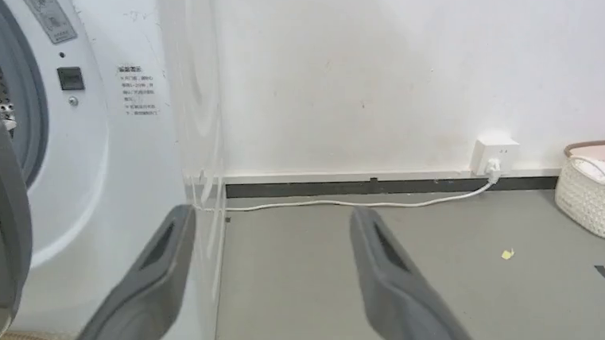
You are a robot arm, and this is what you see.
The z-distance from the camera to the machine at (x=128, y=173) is 15 inches.
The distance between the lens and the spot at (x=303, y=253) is 34 inches.
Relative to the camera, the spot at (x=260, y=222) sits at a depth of 38 inches.
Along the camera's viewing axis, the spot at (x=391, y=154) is 41 inches out.
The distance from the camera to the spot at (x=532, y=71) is 39 inches.
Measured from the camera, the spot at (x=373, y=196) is 42 inches away.
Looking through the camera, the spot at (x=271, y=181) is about 40 inches away.
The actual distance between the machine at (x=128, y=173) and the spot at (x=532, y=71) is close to 38 inches.
